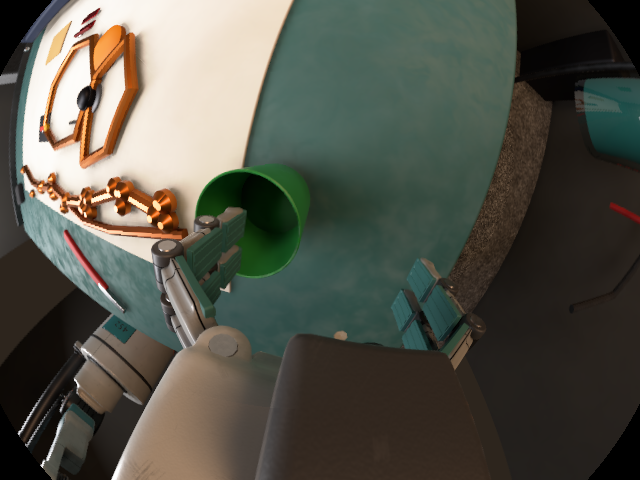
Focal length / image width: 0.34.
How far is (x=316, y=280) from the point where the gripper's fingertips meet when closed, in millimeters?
135

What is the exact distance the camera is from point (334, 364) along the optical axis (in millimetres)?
27

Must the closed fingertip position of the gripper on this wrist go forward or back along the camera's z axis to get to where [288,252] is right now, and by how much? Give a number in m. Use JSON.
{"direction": "forward", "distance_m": 0.031}

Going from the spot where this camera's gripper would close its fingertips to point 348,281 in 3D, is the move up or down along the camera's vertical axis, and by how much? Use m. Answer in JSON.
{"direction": "down", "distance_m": 0.037}

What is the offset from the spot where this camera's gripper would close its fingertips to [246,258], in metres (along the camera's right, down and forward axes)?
(-0.071, 0.000, 0.040)

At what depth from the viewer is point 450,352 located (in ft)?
0.208

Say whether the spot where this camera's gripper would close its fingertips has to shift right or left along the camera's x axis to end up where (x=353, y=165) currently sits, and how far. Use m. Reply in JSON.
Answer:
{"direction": "right", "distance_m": 0.031}

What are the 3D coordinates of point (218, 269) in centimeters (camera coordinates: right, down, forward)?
(-6.3, 1.8, 12.4)

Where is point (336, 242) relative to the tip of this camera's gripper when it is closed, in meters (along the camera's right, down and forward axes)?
(0.015, -0.014, 0.106)

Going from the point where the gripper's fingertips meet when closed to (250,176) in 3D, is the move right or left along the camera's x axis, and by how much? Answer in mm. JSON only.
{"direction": "left", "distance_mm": 80}

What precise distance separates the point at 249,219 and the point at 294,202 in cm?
11.6

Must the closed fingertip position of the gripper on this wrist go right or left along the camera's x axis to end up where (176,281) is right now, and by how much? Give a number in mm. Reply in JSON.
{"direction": "left", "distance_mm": 56}

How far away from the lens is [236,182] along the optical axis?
0.197 metres

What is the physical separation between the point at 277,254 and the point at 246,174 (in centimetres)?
8.7

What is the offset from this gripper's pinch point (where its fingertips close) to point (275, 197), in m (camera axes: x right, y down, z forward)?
(-0.052, -0.063, 0.079)

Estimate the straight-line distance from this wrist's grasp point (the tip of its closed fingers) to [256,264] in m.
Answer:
0.070

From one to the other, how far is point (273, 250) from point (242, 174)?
79 mm

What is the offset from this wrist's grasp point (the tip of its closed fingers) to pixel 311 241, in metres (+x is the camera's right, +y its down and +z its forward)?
(-0.014, -0.015, 0.108)

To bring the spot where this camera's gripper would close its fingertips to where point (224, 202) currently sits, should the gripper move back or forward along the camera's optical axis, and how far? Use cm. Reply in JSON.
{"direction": "forward", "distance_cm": 4.3}

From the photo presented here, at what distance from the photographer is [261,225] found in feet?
0.794
